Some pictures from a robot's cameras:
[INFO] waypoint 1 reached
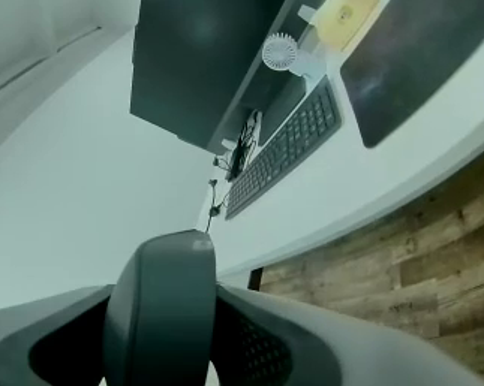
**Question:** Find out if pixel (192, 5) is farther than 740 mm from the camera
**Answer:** no

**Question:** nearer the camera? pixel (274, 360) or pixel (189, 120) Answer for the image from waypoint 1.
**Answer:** That's pixel (274, 360).

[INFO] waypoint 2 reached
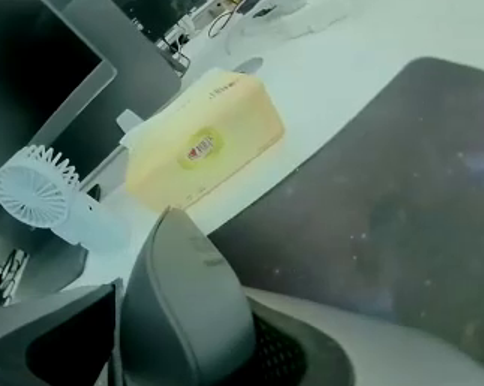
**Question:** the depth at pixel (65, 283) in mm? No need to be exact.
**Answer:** Maybe 186 mm.

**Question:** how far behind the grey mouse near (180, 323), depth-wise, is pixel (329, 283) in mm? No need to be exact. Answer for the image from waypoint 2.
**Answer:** The gap is 33 mm.

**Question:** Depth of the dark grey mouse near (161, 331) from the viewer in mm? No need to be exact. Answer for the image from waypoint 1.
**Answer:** Roughly 69 mm.

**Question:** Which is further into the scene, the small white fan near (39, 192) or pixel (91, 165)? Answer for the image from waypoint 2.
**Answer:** Pixel (91, 165).

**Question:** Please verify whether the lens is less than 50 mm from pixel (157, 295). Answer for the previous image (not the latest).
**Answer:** no

